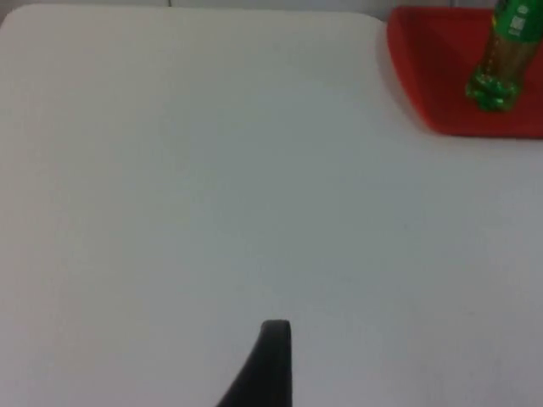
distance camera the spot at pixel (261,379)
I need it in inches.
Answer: 3.4 in, roughly.
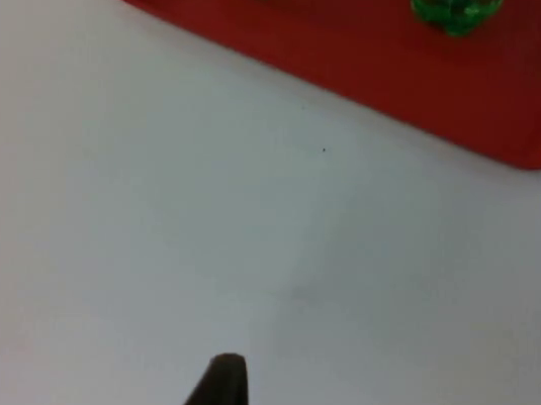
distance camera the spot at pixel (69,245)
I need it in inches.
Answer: 15.8 in, roughly.
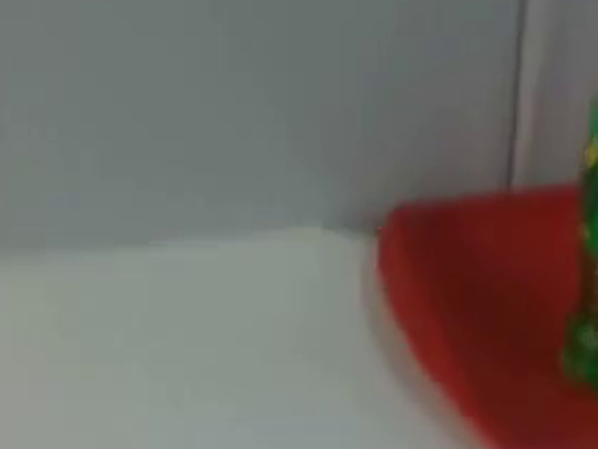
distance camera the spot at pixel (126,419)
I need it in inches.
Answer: 28.1 in, roughly.
